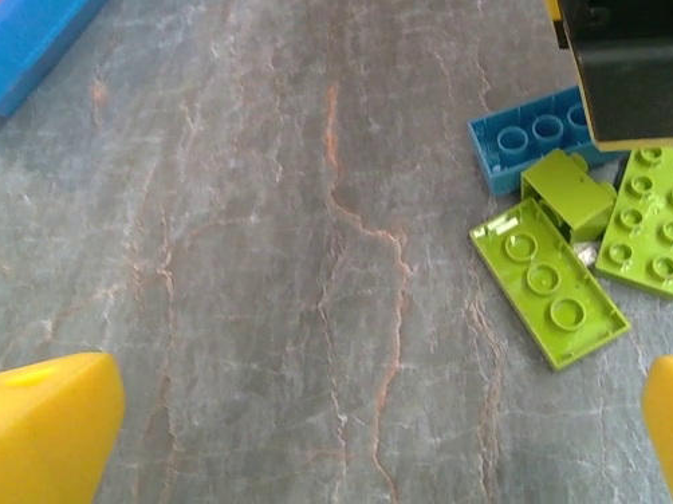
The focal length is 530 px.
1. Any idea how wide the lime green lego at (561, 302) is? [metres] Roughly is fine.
0.03 m
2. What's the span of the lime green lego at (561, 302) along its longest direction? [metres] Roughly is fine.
0.06 m
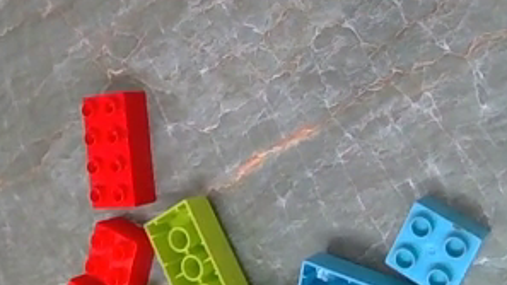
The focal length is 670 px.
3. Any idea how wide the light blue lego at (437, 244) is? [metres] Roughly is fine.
0.03 m
